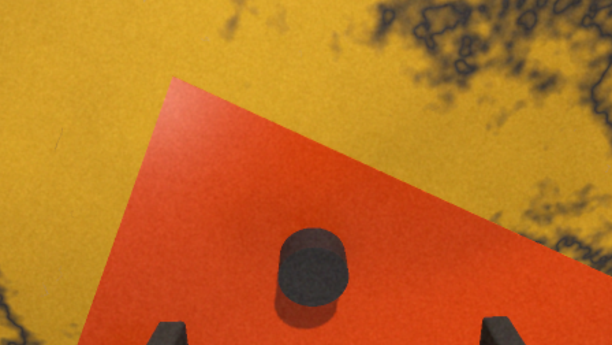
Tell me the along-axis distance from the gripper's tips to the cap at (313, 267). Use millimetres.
30 millimetres.

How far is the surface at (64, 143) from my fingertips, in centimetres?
10.6 centimetres.

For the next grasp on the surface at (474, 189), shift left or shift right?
Right.

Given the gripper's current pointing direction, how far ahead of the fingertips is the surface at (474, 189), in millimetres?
45 millimetres.

